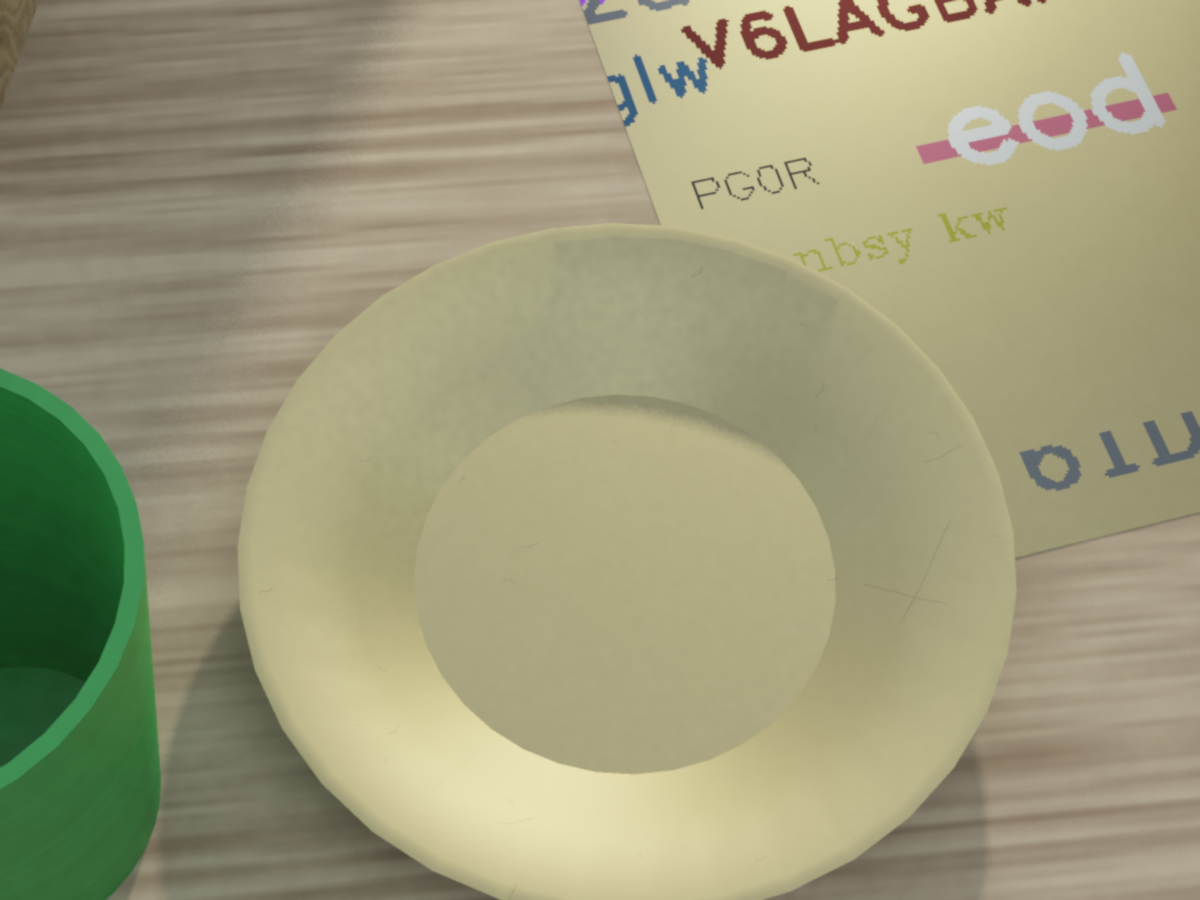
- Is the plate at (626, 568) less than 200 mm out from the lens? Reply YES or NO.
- NO
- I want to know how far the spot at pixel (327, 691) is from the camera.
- 399 mm
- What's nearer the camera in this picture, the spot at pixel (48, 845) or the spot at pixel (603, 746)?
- the spot at pixel (48, 845)
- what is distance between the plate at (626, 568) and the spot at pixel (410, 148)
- 122 mm
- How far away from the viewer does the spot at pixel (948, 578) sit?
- 416 mm
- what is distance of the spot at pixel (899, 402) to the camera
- 435 mm
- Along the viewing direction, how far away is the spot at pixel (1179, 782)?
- 412 mm
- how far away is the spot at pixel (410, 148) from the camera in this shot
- 485 mm
